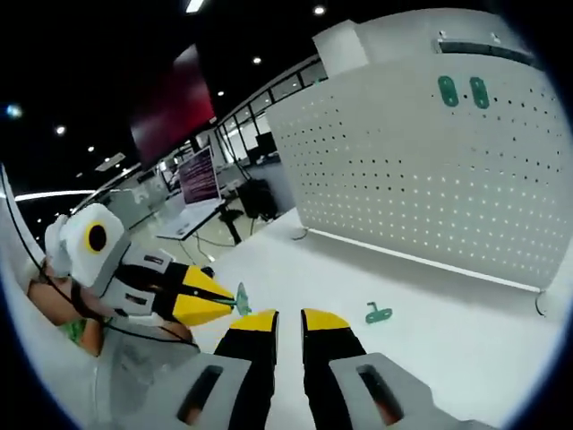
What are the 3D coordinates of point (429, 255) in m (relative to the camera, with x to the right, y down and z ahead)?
(0.275, 0.068, 0.296)

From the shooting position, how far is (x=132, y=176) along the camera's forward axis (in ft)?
13.251

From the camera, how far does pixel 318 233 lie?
0.548 metres

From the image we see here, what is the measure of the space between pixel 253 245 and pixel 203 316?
0.481 m

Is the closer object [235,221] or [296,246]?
[296,246]

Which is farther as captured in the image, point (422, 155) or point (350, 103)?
point (350, 103)

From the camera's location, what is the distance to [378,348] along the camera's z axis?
208 mm

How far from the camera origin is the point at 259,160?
9.192 feet

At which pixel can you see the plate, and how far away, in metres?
[421,179], 0.249 metres

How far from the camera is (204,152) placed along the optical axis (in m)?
0.710

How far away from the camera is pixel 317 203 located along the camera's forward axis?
48.3 centimetres

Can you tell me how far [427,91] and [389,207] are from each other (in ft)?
0.735

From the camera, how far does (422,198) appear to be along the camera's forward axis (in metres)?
0.263

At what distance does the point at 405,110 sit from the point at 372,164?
12.1 cm

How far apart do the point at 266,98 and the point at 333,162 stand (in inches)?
188.52

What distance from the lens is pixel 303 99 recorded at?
1.101 feet

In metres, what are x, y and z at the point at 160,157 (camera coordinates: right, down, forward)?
(-0.585, -0.291, 0.675)

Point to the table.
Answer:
(466, 349)

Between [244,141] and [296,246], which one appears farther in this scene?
[244,141]
